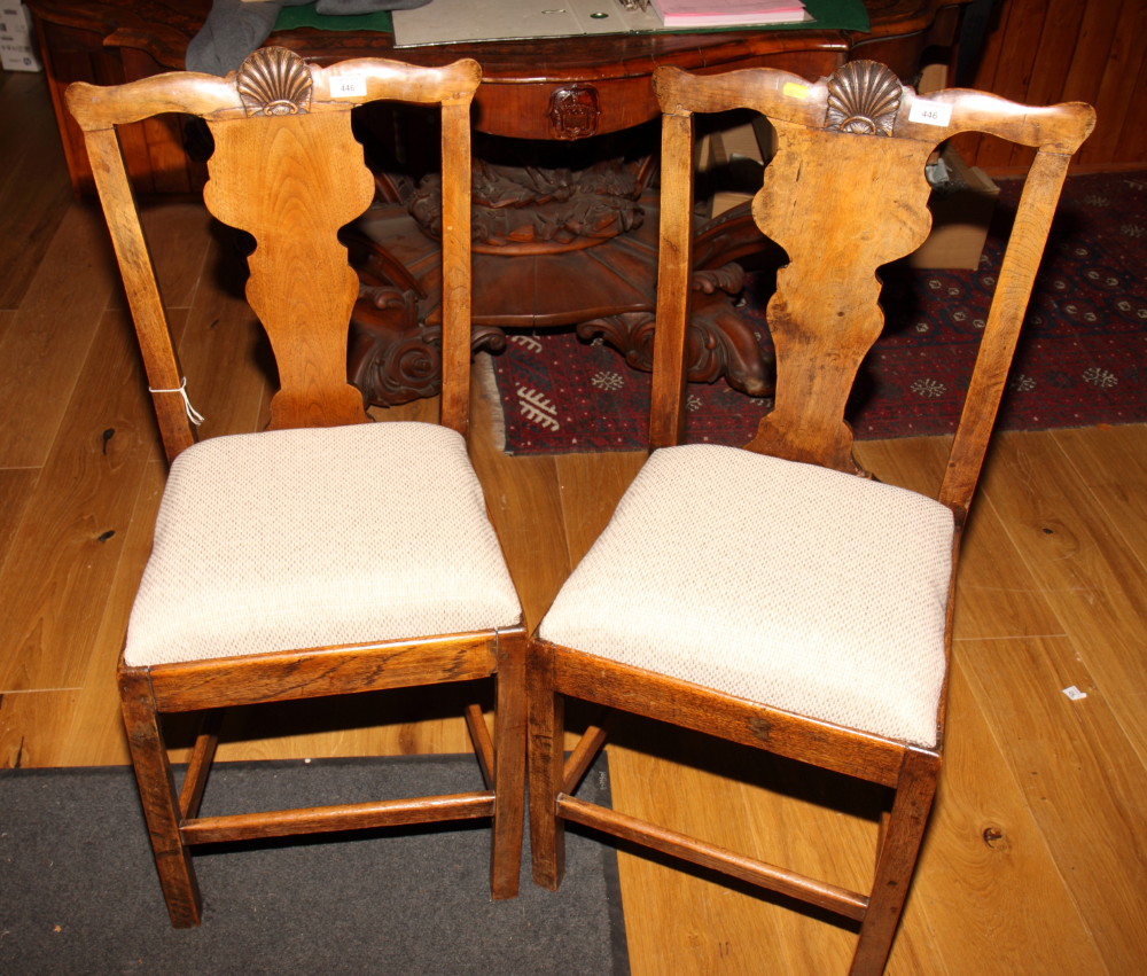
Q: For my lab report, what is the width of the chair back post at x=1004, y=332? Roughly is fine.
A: 4 cm.
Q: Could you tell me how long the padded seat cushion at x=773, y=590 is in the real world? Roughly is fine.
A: 44 cm.
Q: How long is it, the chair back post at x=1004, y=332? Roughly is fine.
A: 47 cm.
